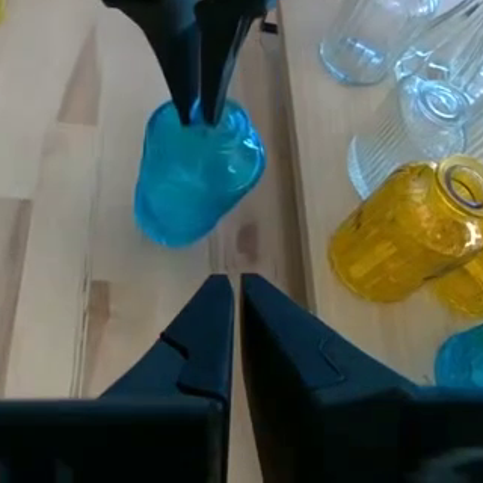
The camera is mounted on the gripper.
Estimate the distance between the camera and the blue vase at (204,160). Use mm.
=> 263 millimeters.
How wide must the gripper open to fit around the blue vase at (204,160), in mm?
=> 70 millimeters.
